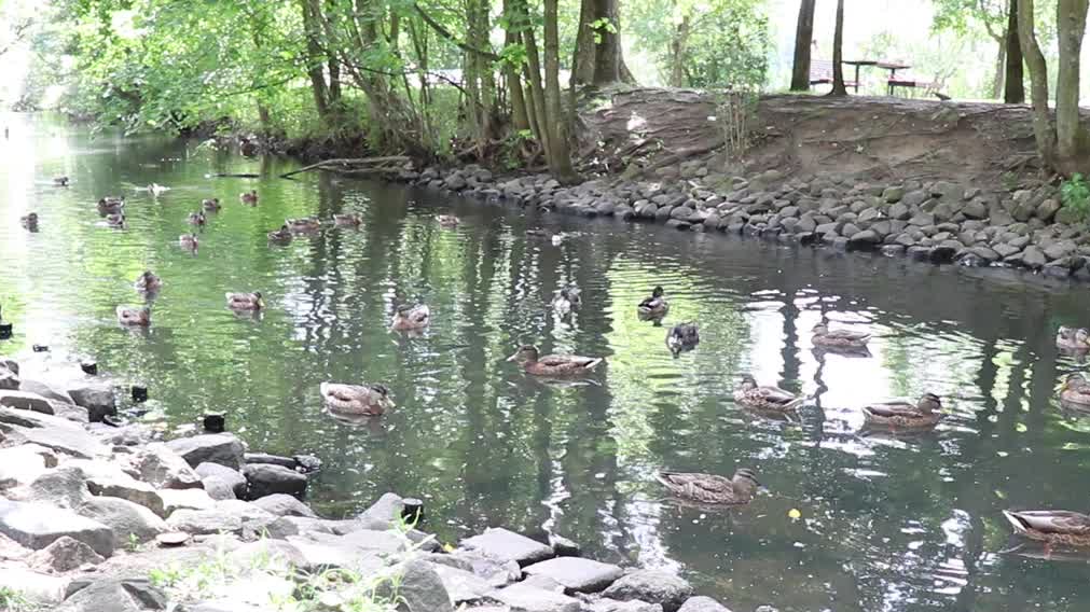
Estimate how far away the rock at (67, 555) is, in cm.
624.2
